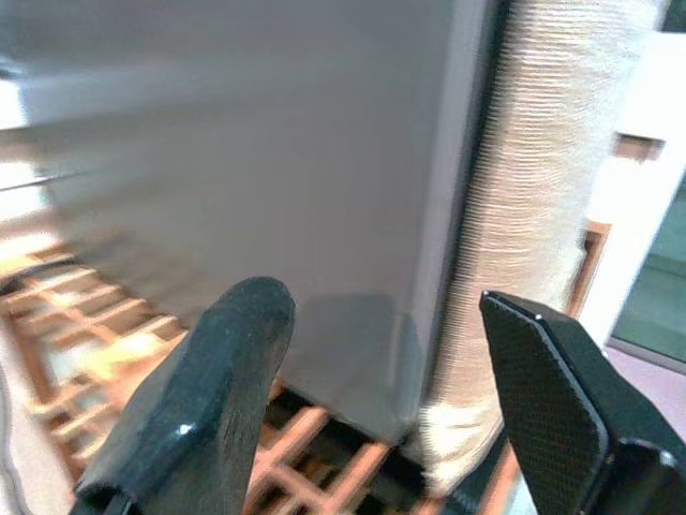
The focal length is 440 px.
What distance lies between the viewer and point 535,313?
8.1cm

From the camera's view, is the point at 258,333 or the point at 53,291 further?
the point at 53,291

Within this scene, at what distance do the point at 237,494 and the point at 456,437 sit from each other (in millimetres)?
186

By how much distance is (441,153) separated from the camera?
6.69 inches

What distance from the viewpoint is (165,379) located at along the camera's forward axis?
0.062 metres

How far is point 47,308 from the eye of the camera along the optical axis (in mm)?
395

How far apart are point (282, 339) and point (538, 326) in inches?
2.08

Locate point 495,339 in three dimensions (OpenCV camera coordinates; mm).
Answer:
(34, 17, 97)

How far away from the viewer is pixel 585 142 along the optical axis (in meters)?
0.182

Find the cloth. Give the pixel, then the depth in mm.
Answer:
(536, 214), 176 mm

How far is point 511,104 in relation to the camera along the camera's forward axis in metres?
0.151

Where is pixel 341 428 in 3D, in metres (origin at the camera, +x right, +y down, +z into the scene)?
(-0.002, 0.115, 0.301)

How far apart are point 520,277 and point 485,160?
0.196 feet

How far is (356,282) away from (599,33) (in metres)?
0.144

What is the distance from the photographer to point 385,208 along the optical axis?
19.6 cm

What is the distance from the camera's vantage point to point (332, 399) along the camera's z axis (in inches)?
11.29

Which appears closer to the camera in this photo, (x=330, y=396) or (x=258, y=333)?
(x=258, y=333)

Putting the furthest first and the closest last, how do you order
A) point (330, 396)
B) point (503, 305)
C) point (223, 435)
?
1. point (330, 396)
2. point (503, 305)
3. point (223, 435)
